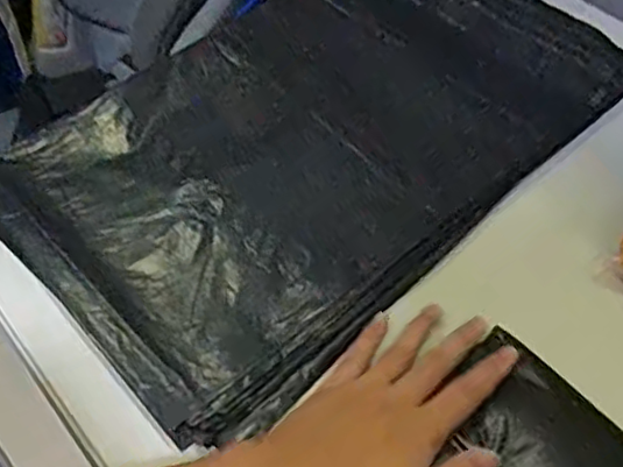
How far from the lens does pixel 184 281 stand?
521 millimetres

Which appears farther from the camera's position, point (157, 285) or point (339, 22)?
point (339, 22)

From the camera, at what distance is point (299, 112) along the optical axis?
602mm

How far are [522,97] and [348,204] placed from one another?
189mm

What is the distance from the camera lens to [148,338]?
495 millimetres

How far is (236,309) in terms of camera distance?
1.662 feet

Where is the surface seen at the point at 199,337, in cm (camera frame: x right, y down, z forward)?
(-7.5, 7.0, 49.3)

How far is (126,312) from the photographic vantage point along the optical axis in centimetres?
50.4

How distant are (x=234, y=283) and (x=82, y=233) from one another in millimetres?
120

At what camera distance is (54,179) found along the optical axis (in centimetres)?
57.3

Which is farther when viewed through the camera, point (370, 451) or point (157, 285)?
point (157, 285)

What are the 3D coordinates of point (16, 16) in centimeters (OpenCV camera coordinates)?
(-49.0, -36.0, 123.0)

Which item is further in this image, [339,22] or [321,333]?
[339,22]

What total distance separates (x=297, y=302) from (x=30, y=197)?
231mm

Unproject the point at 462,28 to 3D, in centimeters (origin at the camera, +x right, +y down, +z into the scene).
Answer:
(13.7, -18.5, 66.1)

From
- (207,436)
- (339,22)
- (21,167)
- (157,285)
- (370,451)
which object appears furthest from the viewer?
(339,22)

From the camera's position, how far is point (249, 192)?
566mm

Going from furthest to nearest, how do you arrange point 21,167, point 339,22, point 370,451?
1. point 339,22
2. point 21,167
3. point 370,451

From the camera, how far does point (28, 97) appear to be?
1352 mm

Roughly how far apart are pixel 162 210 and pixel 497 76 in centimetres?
30.6

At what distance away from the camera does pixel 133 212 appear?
0.550 meters

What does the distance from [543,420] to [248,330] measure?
0.199 meters

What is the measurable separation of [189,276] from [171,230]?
0.043 meters
